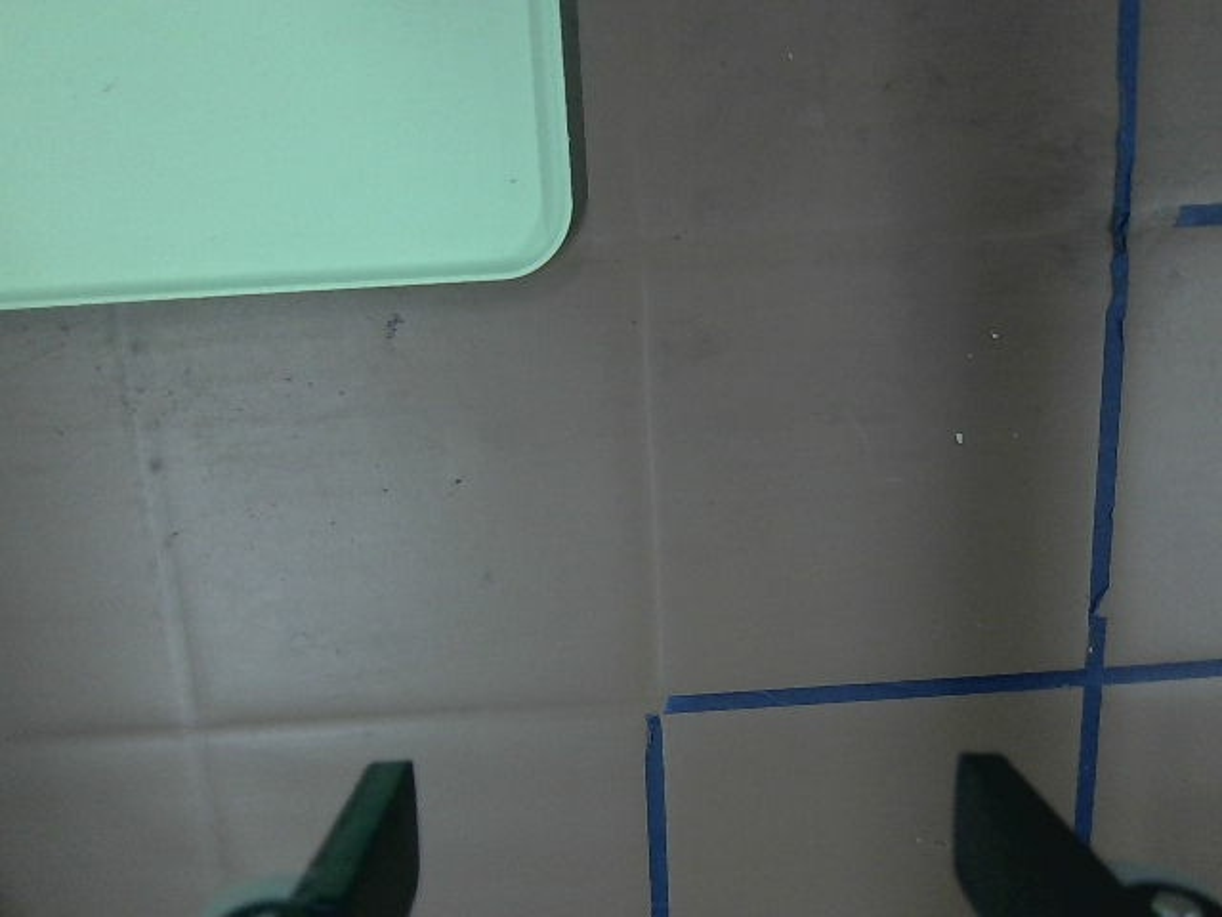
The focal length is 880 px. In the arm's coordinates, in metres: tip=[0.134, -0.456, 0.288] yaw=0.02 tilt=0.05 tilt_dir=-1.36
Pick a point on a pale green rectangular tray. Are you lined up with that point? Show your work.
Pale green rectangular tray: at (201, 148)
Going straight down, the gripper lands at: (635, 490)
Offset right in the image ≈ -0.199 m
Offset up in the image ≈ 0.168 m
Image right, in the arm's axes = (cos(yaw), sin(yaw)) = (cos(0.02), sin(0.02)) = (1.000, 0.020)
Image up, in the arm's axes = (-sin(yaw), cos(yaw)) = (-0.020, 1.000)
Move = offset right · image right + offset up · image up = -0.199 · (1.000, 0.020) + 0.168 · (-0.020, 1.000) = (-0.202, 0.164) m
New position = tip + move = (0.134, -0.456) + (-0.202, 0.164) = (-0.068, -0.292) m
Length of the move = √((-0.202)² + 0.164²) = 0.260 m
Lined up (within 0.02 m)? 0.260 ≥ 0.02, so no
